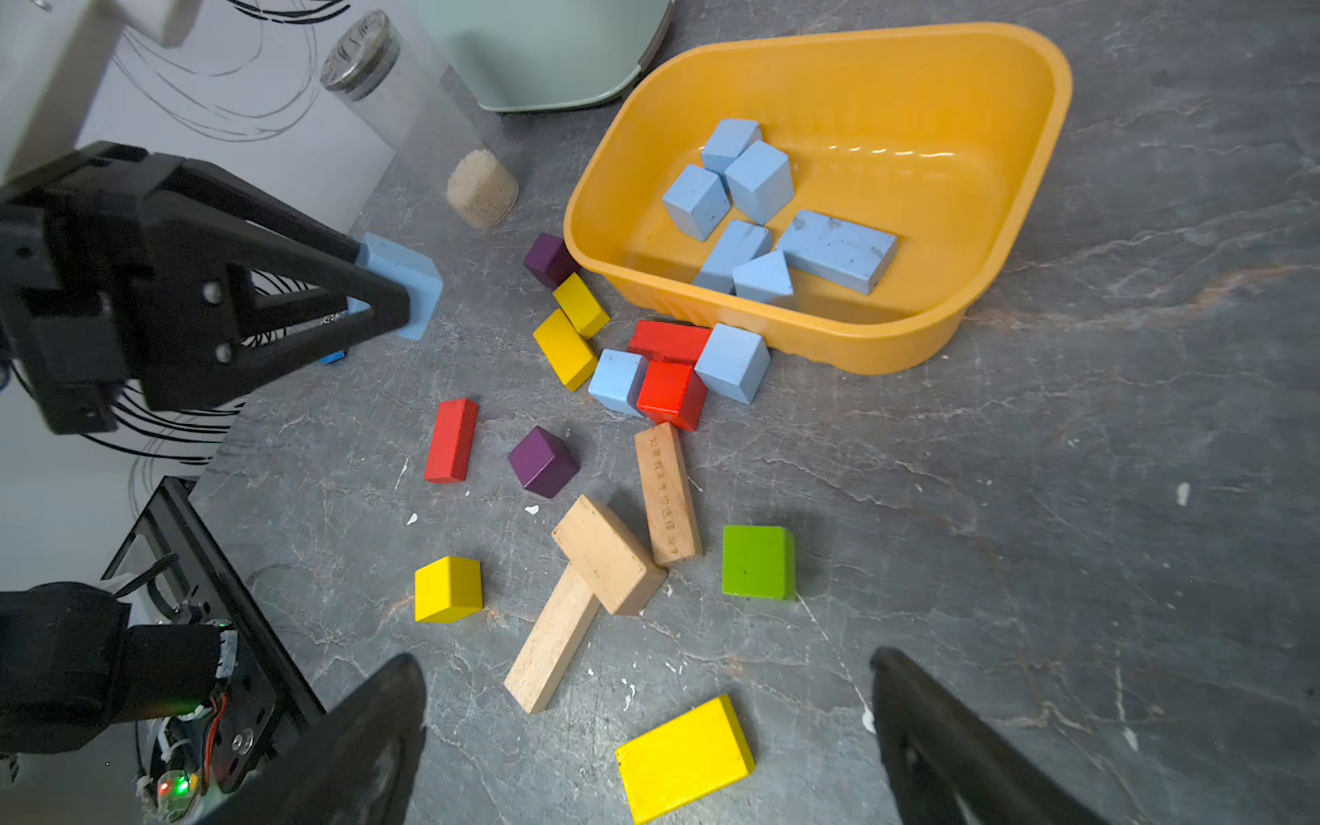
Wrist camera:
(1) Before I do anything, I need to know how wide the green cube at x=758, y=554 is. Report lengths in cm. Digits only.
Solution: 3.3
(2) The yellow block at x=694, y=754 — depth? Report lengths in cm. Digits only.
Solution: 21.2
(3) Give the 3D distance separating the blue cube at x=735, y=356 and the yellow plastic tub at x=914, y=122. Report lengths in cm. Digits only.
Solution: 16.6
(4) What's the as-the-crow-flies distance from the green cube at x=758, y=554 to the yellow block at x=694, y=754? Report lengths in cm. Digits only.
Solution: 9.0
